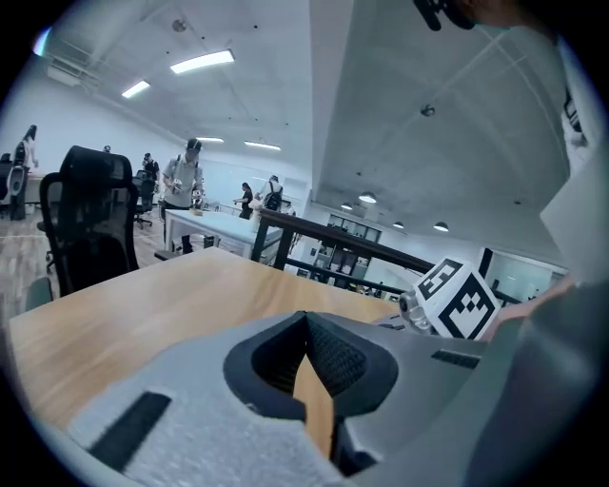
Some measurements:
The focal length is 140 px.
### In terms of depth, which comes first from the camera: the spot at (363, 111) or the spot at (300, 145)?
The spot at (363, 111).

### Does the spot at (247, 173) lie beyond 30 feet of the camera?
No.

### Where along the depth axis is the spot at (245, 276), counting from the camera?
1.7 feet.

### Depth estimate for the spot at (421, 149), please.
7.8 feet.

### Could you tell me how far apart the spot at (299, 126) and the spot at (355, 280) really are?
14.3 feet.

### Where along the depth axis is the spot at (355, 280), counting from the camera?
2.6 feet.

